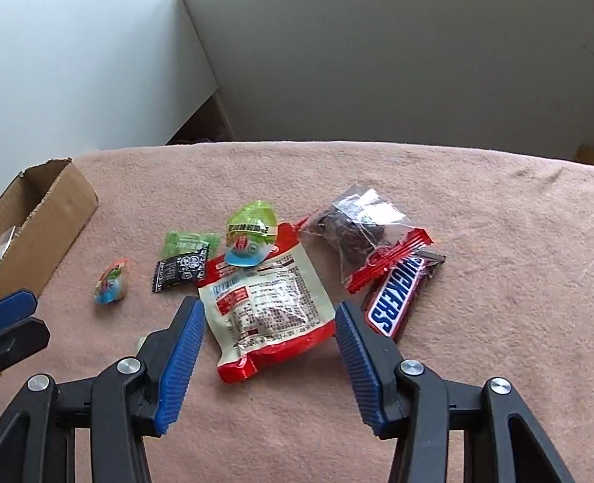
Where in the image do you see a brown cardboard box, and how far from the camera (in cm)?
(34, 229), 22.6 cm

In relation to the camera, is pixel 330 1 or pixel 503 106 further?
pixel 503 106

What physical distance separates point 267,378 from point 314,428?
1.56 inches

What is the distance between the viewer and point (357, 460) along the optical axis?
12.7 centimetres

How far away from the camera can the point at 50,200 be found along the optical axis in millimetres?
241

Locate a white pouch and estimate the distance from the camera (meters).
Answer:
(265,306), 0.179 meters

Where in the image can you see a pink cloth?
(496, 311)

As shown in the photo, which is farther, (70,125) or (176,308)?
(70,125)

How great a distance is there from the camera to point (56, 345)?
199 millimetres

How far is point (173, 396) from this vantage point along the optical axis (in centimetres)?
7.3

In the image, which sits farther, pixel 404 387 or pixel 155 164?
pixel 155 164

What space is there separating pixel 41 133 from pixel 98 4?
278 millimetres

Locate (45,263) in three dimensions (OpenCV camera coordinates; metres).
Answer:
(-0.252, 0.027, 0.246)

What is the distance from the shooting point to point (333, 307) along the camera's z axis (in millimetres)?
172

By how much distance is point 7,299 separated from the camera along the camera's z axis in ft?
0.437

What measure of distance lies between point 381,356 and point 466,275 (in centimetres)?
12.2

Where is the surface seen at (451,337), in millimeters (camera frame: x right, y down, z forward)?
(87, 54, 157)

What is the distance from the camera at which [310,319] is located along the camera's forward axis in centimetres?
17.6

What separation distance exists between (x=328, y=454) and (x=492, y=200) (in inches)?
7.86

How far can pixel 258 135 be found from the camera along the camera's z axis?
875 mm
